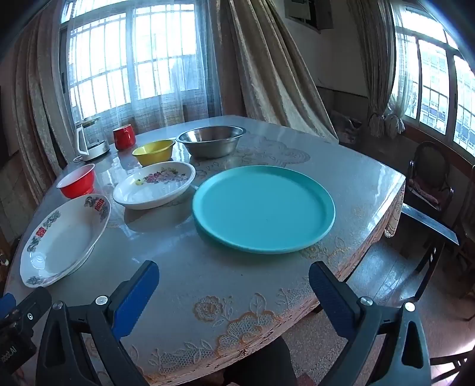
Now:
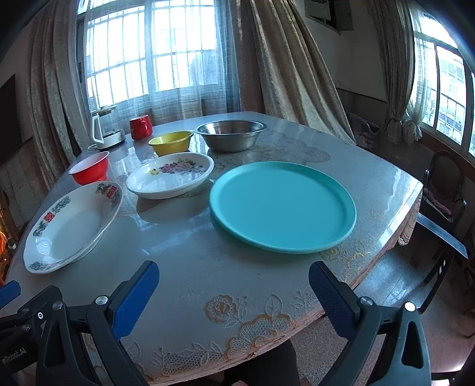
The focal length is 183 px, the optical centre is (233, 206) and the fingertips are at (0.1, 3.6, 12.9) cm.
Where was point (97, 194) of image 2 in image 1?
[86, 207]
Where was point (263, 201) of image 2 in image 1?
[244, 205]
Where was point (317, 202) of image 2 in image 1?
[297, 202]
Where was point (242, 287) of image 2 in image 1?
[227, 288]
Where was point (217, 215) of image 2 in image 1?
[200, 222]
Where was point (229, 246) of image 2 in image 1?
[212, 250]
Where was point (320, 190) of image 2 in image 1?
[300, 191]
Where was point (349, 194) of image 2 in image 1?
[328, 192]
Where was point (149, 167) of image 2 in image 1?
[134, 178]
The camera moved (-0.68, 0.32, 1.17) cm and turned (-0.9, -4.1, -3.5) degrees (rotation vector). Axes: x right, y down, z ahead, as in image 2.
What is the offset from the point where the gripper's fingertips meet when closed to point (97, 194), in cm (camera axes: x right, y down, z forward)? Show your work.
In image 1: (86, 207)
Lens distortion: too large to triangulate
Depth by eye ≈ 23.3 cm
Right of the camera ≈ -21.7 cm
Down from the camera ≈ -2.0 cm
From the fingertips = (right, down, depth) − fingertips = (-21.7, -2.0, 23.3) − (0.1, 3.6, 12.9) = (-21.8, -5.6, 10.4) cm
Between the fingers? no
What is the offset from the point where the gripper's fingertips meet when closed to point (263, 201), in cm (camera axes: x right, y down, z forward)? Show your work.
In image 1: (244, 205)
Lens distortion: small
Corrected for the turn = (244, 205) rotated by (0.9, 4.1, 3.5) degrees = (257, 203)
Parallax in x = 257 − 263 = -6 px, too small to triangulate
Depth by eye ≈ 23.8 cm
Right of the camera ≈ 4.0 cm
Down from the camera ≈ -0.8 cm
From the fingertips = (right, down, depth) − fingertips = (4.0, -0.8, 23.8) − (0.1, 3.6, 12.9) = (3.9, -4.4, 10.9) cm
Between the fingers? no
